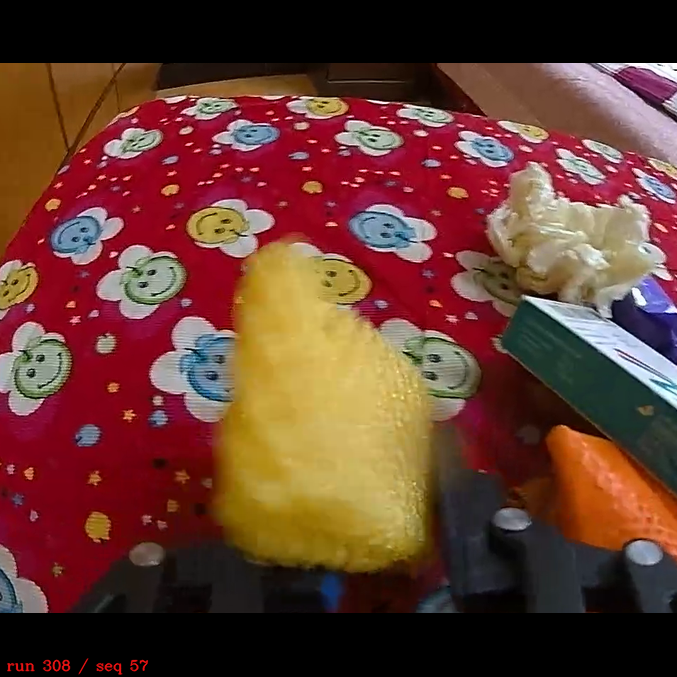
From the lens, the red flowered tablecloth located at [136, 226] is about seven inches away.
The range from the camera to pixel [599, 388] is four inches.
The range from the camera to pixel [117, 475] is five inches.
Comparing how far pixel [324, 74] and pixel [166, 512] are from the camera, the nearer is pixel [166, 512].
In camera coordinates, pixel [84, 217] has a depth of seven inches.
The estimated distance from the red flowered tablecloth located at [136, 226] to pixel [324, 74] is sixty inches.
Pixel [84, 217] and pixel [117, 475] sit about five inches from each other.
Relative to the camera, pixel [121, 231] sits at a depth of seven inches.
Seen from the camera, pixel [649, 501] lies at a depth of three inches.
